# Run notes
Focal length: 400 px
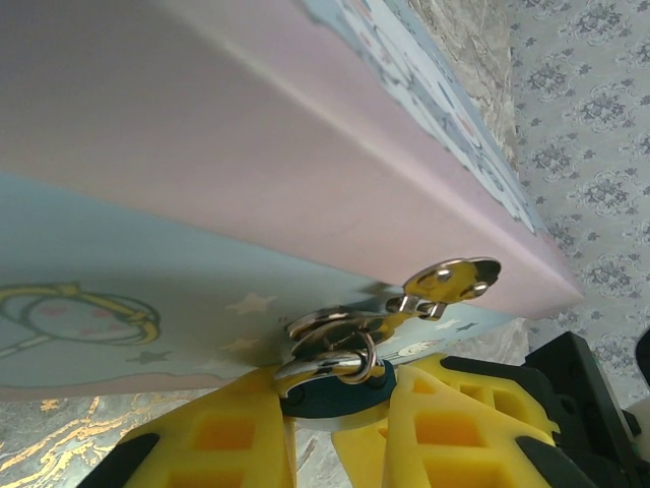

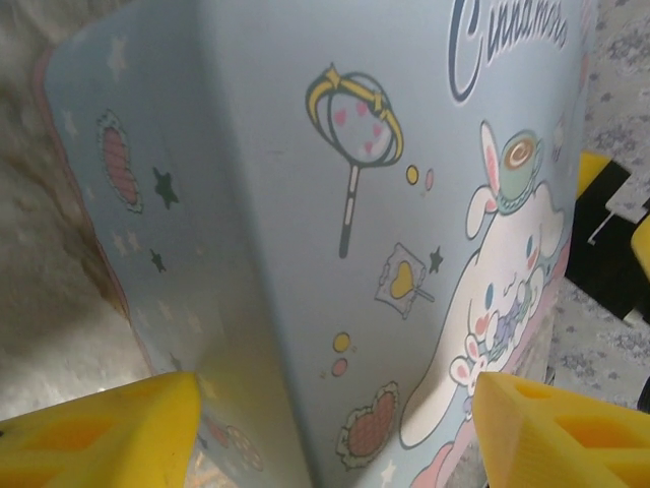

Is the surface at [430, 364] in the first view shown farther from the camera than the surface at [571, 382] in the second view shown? No
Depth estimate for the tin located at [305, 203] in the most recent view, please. 57 millimeters
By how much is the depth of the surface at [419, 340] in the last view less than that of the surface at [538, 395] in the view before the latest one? 45 millimeters
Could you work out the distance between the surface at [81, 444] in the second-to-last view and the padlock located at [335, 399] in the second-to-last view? 99 millimeters
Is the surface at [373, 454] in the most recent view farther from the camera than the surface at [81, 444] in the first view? No
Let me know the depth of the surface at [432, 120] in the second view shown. 74 millimeters
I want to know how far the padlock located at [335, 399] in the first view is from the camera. 78 millimeters
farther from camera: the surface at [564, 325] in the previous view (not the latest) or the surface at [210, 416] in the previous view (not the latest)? The surface at [564, 325] in the previous view (not the latest)
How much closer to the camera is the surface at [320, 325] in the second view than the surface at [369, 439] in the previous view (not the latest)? 50 millimeters
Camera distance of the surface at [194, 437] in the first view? 65 millimeters
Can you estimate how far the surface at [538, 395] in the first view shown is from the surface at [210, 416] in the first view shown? 111 millimeters
